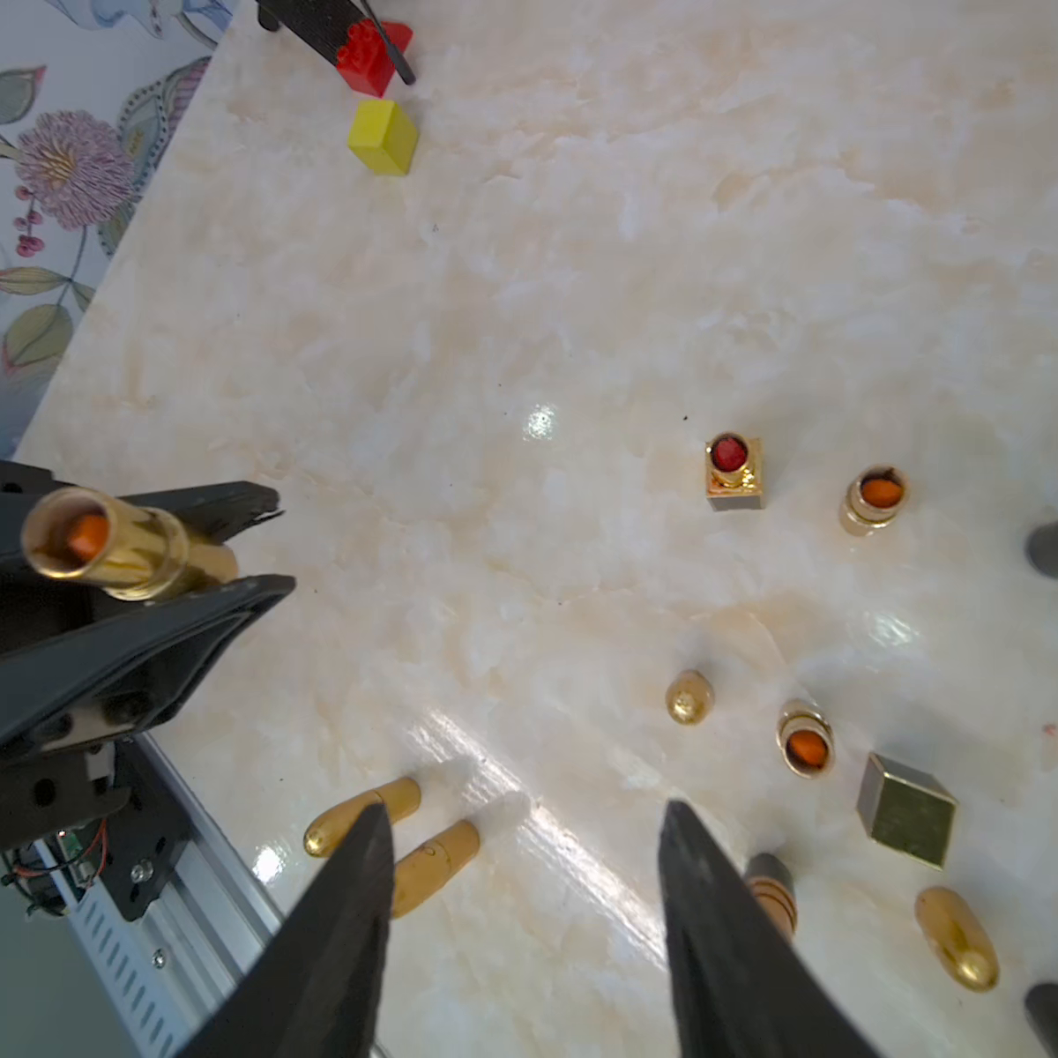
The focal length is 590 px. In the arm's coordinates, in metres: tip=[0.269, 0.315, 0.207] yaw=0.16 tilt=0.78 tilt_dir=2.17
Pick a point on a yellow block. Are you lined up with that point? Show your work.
Yellow block: pixel (381, 134)
Spot straight below the gripper: (691, 722)
Error right in the image ≈ -0.166 m
Error up in the image ≈ 0.320 m
Image right, in the arm's axes = (cos(yaw), sin(yaw)) = (cos(0.16), sin(0.16)) = (0.987, 0.159)
Image up, in the arm's axes = (-sin(yaw), cos(yaw)) = (-0.159, 0.987)
Move = error right × image right + error up × image up = -0.166 × (0.987, 0.159) + 0.320 × (-0.159, 0.987) = (-0.215, 0.289) m
Target = tip + move = (0.269, 0.315) + (-0.215, 0.289) = (0.054, 0.604) m
Distance to move = √((-0.215)² + 0.289²) = 0.360 m
Lined up (within 0.02 m)? 0.360 ≥ 0.02, so no
